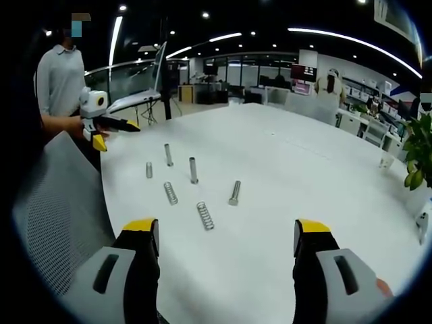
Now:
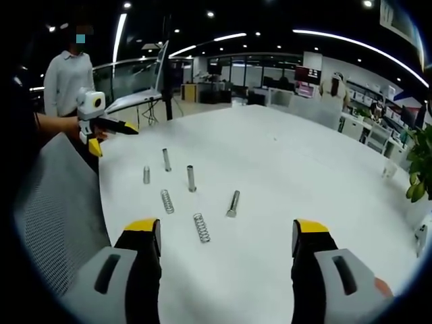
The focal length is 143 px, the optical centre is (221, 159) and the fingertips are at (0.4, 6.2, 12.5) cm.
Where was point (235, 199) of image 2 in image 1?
[236, 189]
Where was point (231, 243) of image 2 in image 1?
[235, 229]
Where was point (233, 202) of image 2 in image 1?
[234, 191]
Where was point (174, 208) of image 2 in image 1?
[178, 198]
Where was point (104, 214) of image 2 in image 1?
[107, 209]
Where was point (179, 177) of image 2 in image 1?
[181, 171]
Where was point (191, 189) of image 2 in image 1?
[193, 181]
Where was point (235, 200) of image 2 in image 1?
[237, 190]
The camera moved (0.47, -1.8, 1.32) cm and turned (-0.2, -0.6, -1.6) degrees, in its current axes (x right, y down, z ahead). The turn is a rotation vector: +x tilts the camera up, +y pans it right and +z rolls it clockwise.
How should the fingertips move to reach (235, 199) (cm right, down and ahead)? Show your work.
Same point in image 1: (236, 189)
Lens distortion: too large to triangulate
Estimated depth: about 26.4 cm
Right of the camera: about 2.8 cm
Down from the camera: about 7.6 cm
From the fingertips = (right, down, depth) - fingertips = (2.8, 7.6, 26.4) - (0.4, 6.2, 12.5) = (2.4, 1.4, 13.9) cm
Would closing now pinch that exact spot? no
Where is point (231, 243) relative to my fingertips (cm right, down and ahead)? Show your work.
Same point in image 1: (235, 229)
Lens distortion: too large to triangulate
Estimated depth: about 19.2 cm
Right of the camera: about 1.7 cm
Down from the camera: about 12.9 cm
From the fingertips = (right, down, depth) - fingertips = (1.7, 12.9, 19.2) - (0.4, 6.2, 12.5) = (1.3, 6.7, 6.7) cm
Would closing now pinch that exact spot? no
